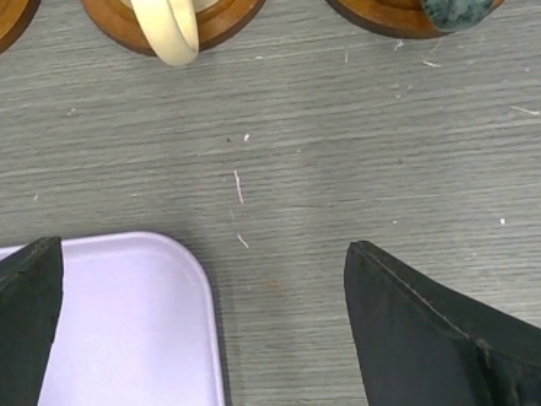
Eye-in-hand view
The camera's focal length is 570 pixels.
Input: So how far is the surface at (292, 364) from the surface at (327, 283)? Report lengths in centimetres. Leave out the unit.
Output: 4.1
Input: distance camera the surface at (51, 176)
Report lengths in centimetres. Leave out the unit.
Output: 28.5
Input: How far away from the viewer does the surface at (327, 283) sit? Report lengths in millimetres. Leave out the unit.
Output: 272
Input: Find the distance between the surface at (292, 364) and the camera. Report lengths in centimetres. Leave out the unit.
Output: 26.8
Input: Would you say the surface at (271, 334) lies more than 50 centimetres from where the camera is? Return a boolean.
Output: false
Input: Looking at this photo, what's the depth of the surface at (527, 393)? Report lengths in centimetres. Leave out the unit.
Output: 6.8
